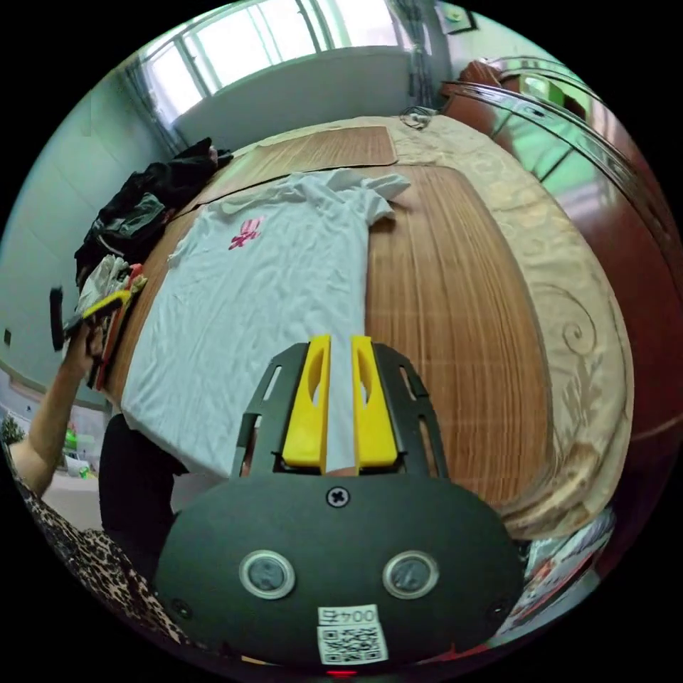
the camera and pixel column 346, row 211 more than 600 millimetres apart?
No

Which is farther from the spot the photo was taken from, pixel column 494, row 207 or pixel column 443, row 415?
pixel column 494, row 207

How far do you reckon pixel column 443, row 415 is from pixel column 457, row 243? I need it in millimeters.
330

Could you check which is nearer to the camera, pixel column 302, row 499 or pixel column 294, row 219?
pixel column 302, row 499

